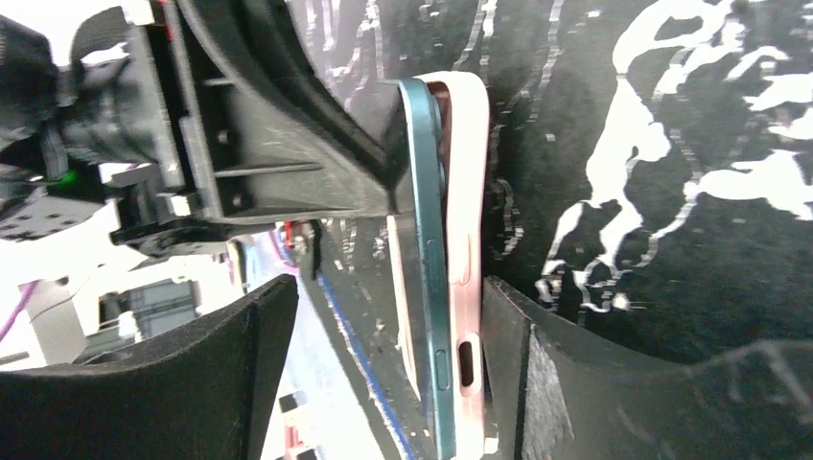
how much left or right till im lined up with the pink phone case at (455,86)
Probably 0.9in to the right.
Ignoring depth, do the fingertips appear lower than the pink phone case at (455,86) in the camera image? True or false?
True.
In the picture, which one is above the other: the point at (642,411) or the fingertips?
The fingertips appear above the point at (642,411) in the picture.
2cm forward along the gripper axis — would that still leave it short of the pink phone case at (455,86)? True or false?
True
